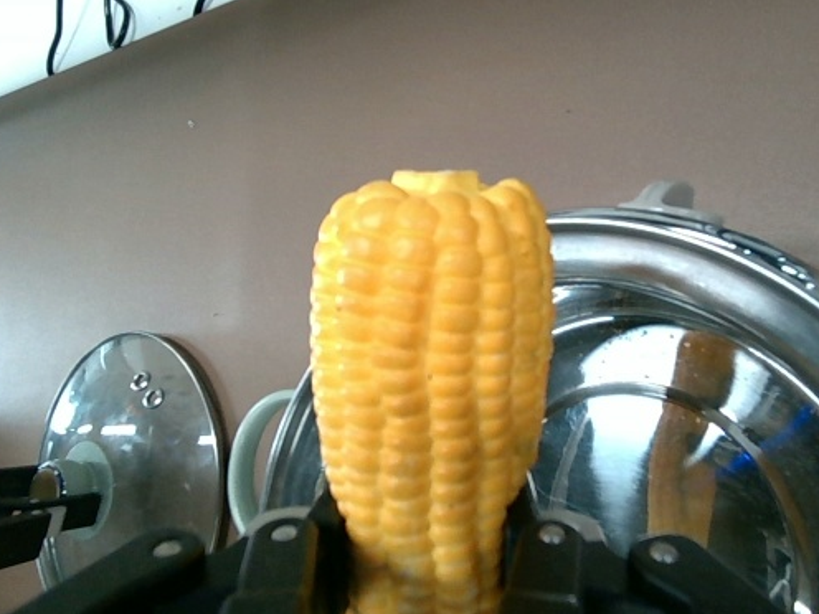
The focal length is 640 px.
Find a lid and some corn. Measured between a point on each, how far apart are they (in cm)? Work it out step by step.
Lid: pixel (729, 415), depth ≈ 22.7 cm
Corn: pixel (435, 268), depth ≈ 11.3 cm
Difference across the image ≈ 11.1 cm
Depth difference = 22.7 − 11.3 = 11.4 cm
Total distance = √(difference across the image² + depth difference²) = √(11.1² + 11.4²) = 15.9 cm
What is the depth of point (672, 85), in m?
0.337
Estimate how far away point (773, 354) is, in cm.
18.0
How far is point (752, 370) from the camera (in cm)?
21.0
